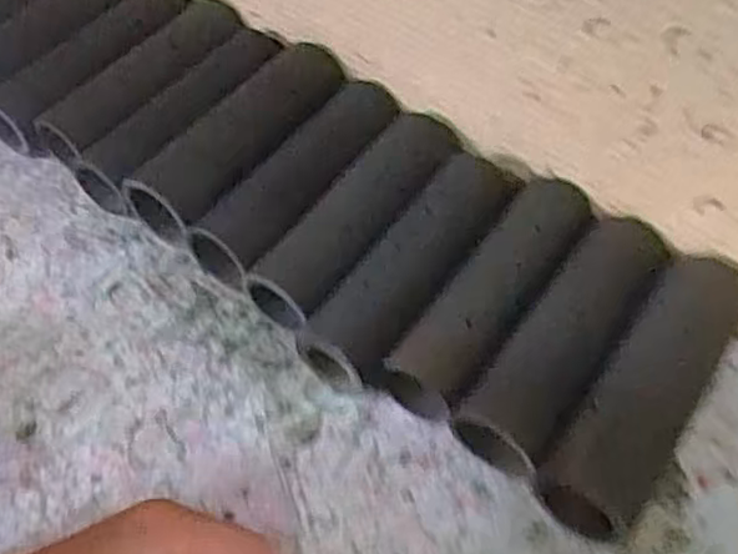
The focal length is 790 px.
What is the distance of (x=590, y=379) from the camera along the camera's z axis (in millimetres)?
445

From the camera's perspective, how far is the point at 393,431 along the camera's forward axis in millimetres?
477

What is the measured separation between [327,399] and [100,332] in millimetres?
158

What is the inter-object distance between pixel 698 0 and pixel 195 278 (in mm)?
355

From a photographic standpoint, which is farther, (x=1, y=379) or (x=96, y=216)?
(x=96, y=216)

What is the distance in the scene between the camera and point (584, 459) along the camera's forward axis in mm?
412

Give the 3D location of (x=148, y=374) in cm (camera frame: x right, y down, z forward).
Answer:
(-13.8, 6.2, 50.7)

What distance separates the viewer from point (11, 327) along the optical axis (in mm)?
530

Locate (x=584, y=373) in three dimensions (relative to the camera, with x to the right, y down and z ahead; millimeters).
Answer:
(122, 55, 447)

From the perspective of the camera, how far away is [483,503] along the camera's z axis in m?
0.448

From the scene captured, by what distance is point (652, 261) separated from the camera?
0.493 meters

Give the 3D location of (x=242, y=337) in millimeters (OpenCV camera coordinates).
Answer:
(-82, 39, 519)

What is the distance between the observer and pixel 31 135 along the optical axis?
606 millimetres

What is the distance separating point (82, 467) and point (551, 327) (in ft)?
0.943

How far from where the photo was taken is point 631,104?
1.517ft

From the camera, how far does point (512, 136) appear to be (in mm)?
531

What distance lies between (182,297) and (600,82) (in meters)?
0.303

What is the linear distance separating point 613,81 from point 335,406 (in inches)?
10.03

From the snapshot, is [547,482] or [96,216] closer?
[547,482]

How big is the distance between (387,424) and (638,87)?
0.809ft

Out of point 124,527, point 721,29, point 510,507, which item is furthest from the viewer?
point 510,507

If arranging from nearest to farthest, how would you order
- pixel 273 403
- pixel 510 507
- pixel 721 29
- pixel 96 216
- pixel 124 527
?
pixel 124 527 < pixel 721 29 < pixel 510 507 < pixel 273 403 < pixel 96 216

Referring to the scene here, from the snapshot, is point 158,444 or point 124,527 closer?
point 124,527
